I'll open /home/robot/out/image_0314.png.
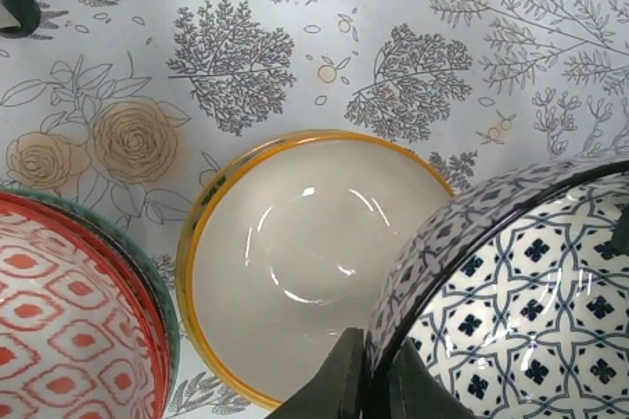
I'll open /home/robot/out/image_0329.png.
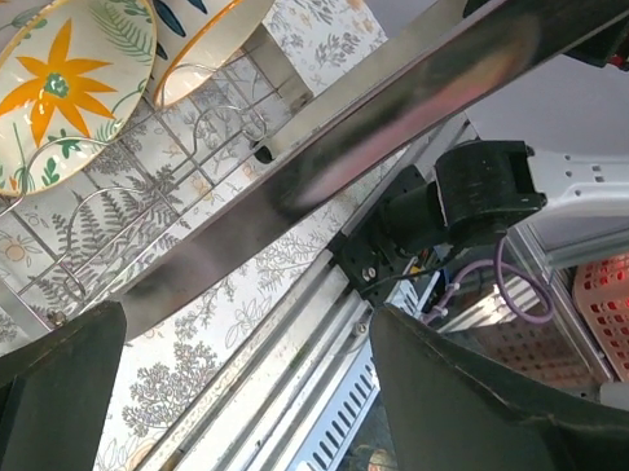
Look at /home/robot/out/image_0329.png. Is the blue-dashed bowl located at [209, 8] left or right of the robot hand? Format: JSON {"estimate": "left"}
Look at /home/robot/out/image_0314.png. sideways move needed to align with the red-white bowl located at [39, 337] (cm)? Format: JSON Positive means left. {"left_cm": 12.6}
